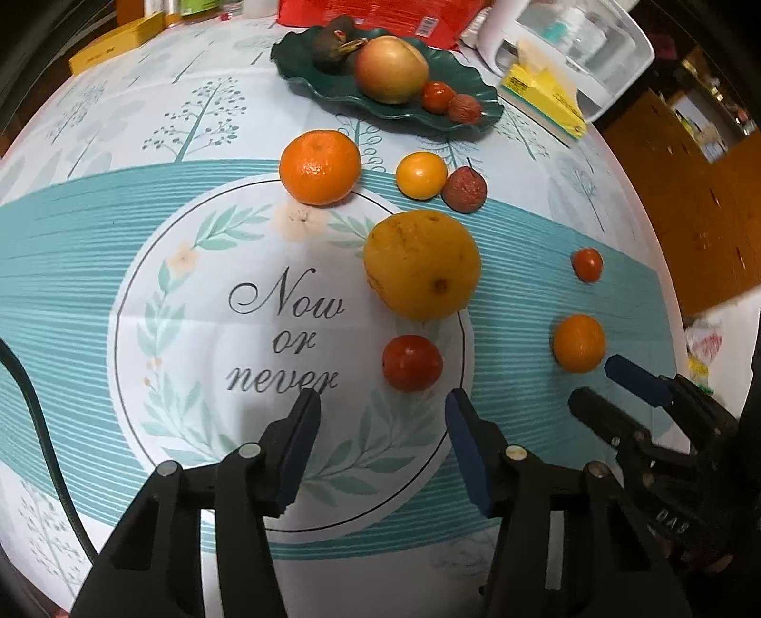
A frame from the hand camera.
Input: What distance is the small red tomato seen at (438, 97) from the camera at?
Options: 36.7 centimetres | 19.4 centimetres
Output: 19.4 centimetres
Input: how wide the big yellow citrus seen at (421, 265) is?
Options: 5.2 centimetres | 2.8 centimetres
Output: 5.2 centimetres
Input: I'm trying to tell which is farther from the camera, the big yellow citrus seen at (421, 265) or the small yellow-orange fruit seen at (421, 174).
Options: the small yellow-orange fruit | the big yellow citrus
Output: the small yellow-orange fruit
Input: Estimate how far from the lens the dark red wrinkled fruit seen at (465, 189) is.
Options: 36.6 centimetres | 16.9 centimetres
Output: 16.9 centimetres
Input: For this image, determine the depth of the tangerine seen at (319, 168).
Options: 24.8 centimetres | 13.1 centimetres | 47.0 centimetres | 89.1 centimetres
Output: 13.1 centimetres
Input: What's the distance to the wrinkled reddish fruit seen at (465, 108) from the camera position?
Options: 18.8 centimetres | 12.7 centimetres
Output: 18.8 centimetres
